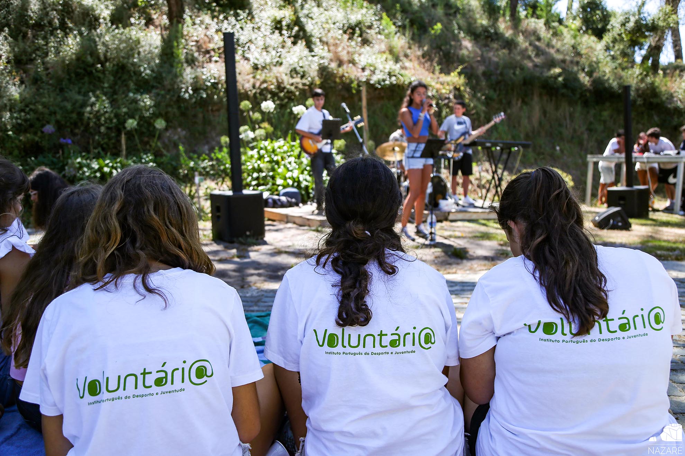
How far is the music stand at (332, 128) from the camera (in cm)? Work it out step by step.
Opposite edges: (333, 118), (333, 141)
Physical span ~ 31.7 cm
Apparent span = 141 - 118 = 23 px
Focal length ~ 560 px
Distance = focal length * physical span / apparent span = 560 * 31.7 / 23 = 771.8 cm
